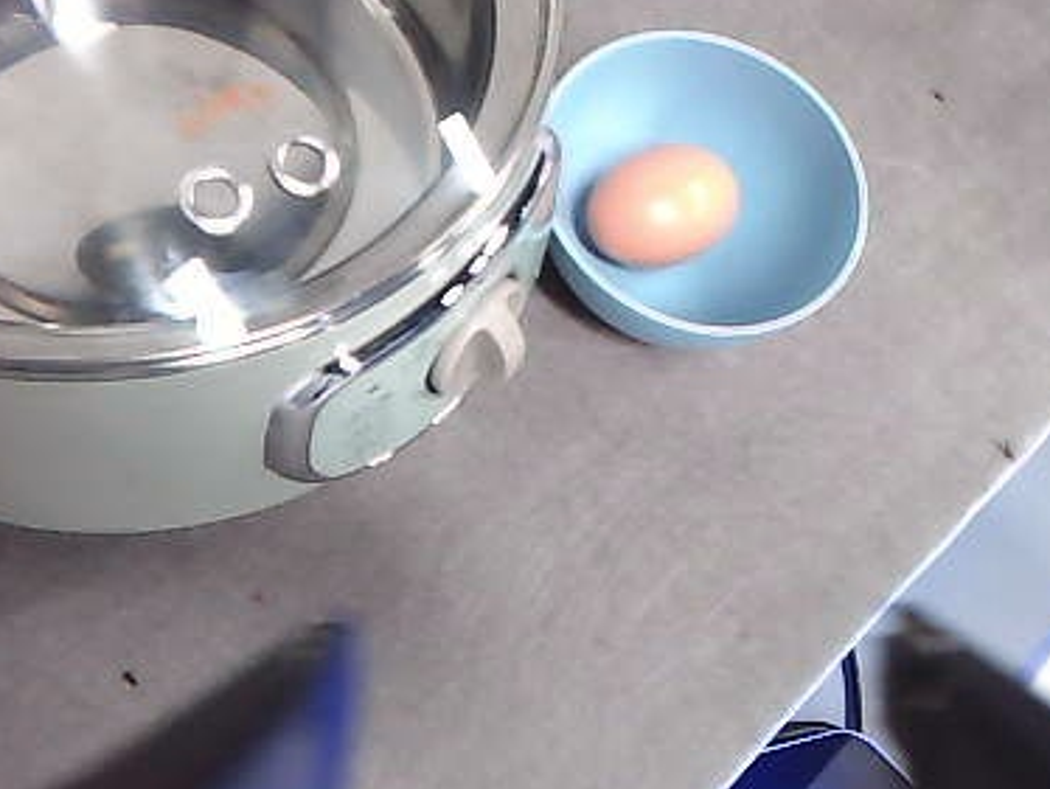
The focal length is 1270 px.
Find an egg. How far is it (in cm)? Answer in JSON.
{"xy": [669, 200], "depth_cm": 44.9}
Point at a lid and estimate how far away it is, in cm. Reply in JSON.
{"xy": [133, 51], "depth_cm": 42.7}
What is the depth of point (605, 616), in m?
0.43
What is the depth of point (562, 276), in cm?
47.4
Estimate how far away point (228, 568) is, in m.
0.41
